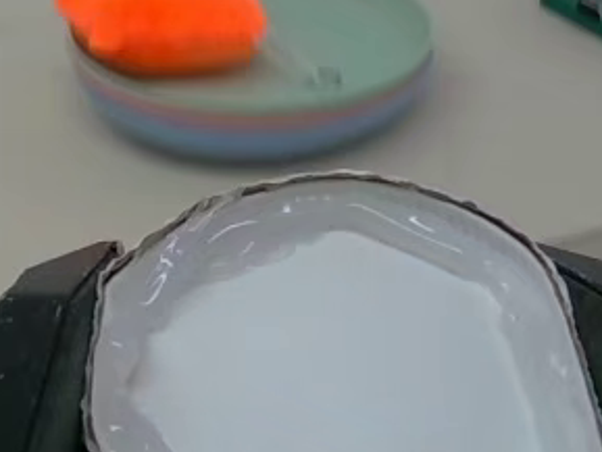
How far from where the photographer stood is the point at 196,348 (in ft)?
0.259

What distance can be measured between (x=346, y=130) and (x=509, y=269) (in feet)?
0.947

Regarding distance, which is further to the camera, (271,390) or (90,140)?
(90,140)

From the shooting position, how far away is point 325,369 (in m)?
0.078

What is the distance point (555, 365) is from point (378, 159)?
0.302m

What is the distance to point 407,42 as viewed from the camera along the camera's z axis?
40.7cm

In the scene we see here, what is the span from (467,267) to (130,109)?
0.988 feet

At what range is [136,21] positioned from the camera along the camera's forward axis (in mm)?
368

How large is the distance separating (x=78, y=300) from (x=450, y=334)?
3.6 cm

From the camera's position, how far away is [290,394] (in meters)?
0.077

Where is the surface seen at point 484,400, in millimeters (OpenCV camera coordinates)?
(16, 16, 76)

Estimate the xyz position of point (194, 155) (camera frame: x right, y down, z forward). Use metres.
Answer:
(-0.048, -0.032, 0.368)

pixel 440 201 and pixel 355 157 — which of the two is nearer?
pixel 440 201

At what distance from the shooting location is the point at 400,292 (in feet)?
0.278

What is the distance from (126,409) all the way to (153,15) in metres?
0.324

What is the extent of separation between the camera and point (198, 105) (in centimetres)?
35.3

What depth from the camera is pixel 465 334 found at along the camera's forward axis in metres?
0.081

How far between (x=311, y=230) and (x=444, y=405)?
0.024 meters

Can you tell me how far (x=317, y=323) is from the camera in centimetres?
8.2

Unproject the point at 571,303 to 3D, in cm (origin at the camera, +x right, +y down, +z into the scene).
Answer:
(2.7, 0.8, 8.4)

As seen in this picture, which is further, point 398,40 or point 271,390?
point 398,40
